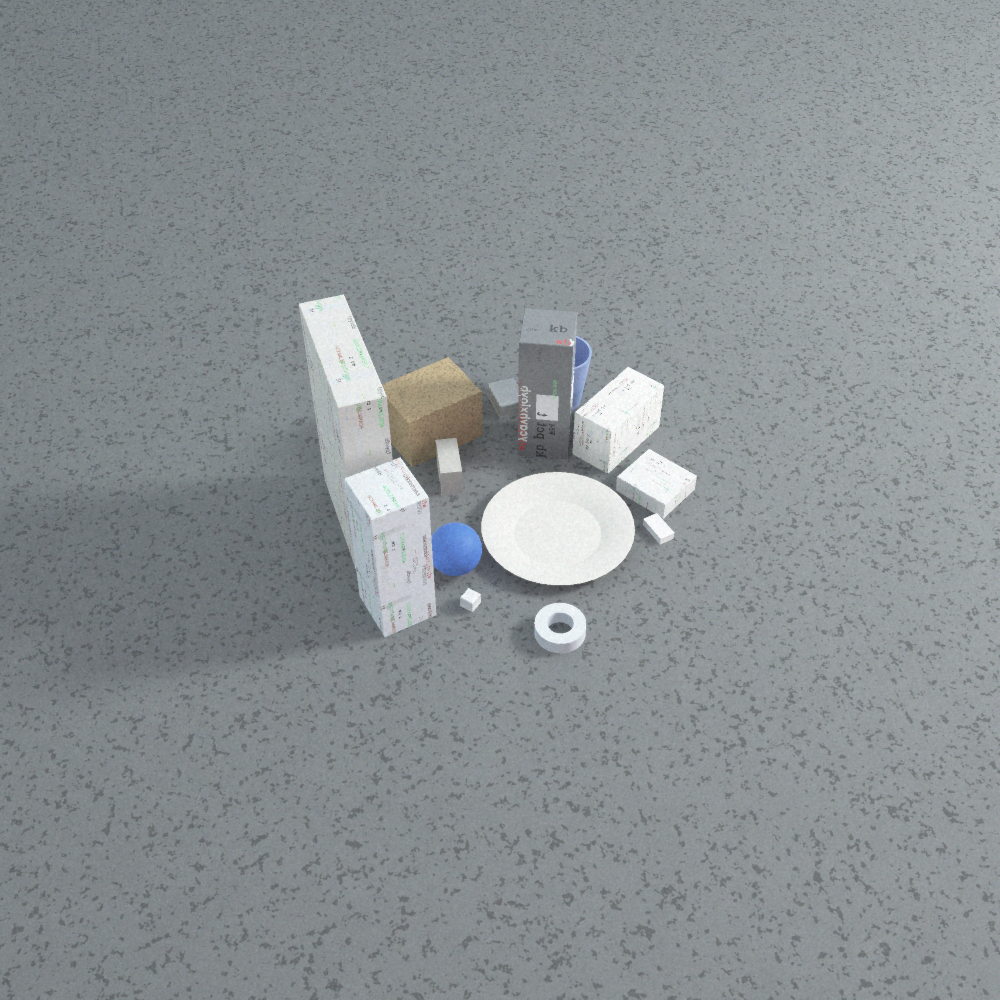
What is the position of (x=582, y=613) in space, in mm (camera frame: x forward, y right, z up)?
(1496, 99, -136)

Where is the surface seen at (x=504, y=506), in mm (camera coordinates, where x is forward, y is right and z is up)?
(1627, 6, -8)

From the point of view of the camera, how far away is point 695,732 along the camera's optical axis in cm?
140.2

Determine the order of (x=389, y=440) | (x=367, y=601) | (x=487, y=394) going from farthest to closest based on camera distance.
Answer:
1. (x=487, y=394)
2. (x=367, y=601)
3. (x=389, y=440)

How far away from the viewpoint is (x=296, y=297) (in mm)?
1958

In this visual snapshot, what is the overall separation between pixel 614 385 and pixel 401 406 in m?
0.290

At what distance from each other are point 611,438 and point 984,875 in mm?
685

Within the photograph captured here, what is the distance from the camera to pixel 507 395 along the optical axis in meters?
1.759

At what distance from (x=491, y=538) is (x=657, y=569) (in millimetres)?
213

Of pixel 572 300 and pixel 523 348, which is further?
pixel 572 300

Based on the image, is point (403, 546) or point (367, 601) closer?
point (403, 546)

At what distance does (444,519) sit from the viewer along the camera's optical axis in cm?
162.8

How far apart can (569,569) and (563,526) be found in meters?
0.077

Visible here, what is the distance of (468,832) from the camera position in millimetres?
1317

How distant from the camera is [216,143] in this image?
2277 millimetres

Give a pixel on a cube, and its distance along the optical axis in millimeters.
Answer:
(470, 600), 1511 millimeters

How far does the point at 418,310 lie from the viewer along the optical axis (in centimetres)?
193.4

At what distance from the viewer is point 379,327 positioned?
1.905 meters
